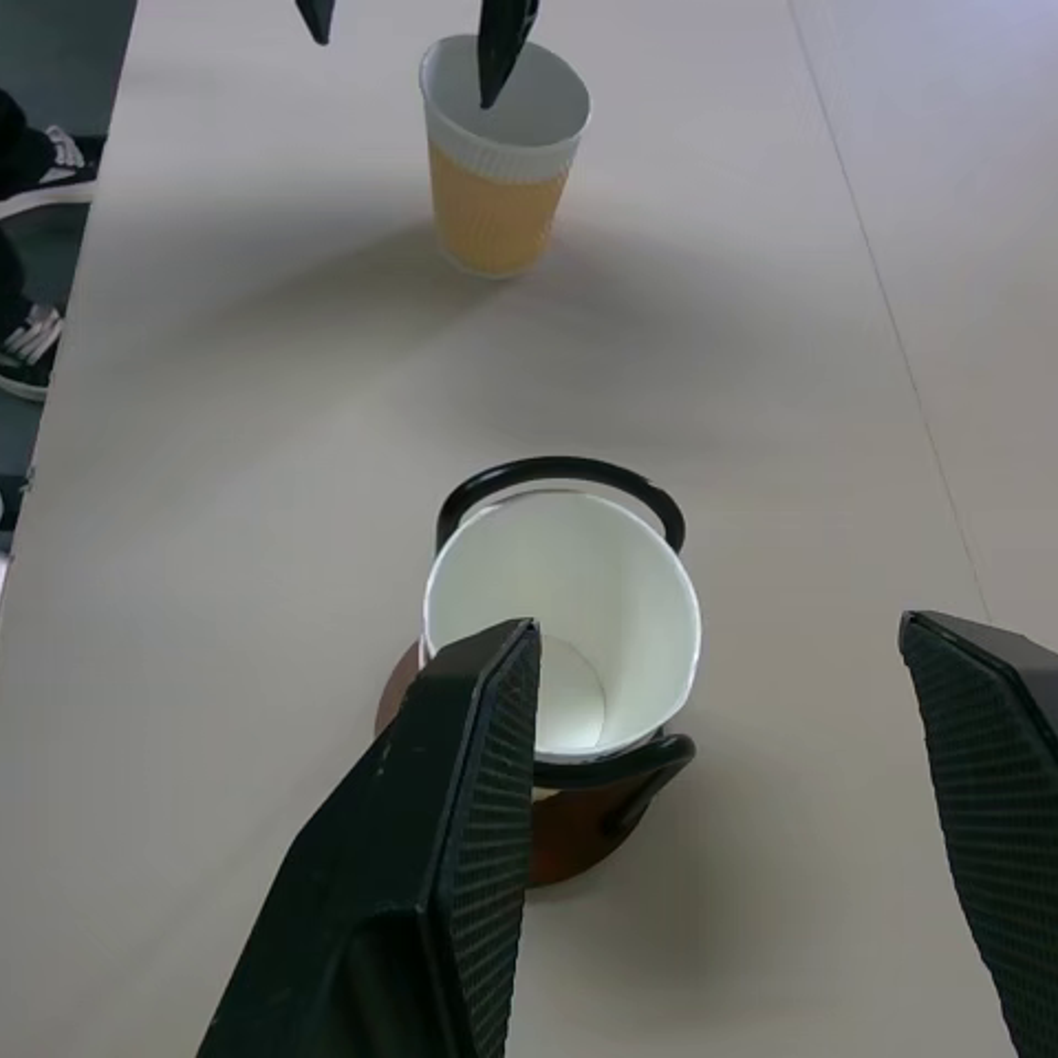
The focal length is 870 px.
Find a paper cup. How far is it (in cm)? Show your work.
Location: (499, 164)
Edge pixels: (430, 161), (575, 146)
Size in the image = sqrt((575 - 430)^2 + (161 - 146)^2) = 146 px
Real size ≈ 6.0 cm
Distance from the camera = focal length * real size / size in the image = 870 * 6.0 / 146 = 35.8 cm
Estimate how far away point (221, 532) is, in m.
0.33
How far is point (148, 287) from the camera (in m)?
0.37
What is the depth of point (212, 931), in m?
0.27
